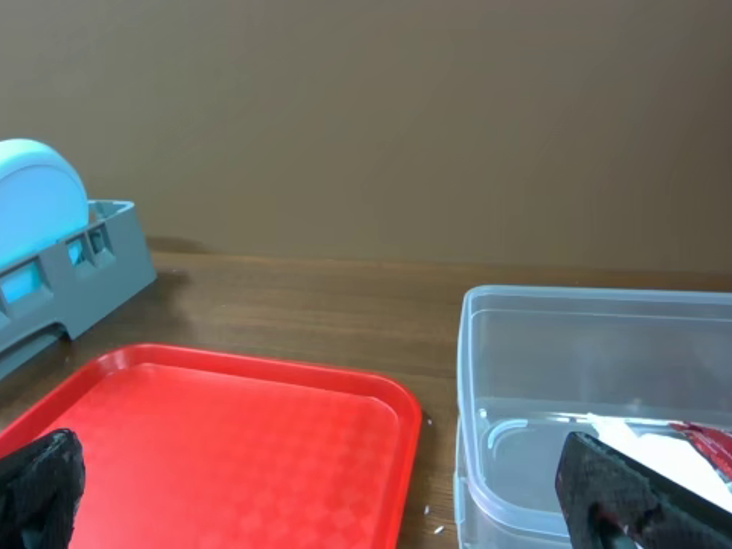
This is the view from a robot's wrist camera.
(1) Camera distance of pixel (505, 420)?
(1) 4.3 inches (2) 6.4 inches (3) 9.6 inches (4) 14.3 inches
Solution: 4
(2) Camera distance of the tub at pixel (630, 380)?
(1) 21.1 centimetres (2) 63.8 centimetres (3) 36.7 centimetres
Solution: 3
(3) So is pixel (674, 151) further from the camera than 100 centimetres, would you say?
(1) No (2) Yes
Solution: 1
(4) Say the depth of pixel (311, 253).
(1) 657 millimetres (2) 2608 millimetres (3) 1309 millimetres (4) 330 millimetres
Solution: 1
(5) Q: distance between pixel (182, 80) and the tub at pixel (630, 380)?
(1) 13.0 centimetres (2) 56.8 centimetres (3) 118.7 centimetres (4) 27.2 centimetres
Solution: 2
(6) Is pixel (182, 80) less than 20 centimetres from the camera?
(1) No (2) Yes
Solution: 1
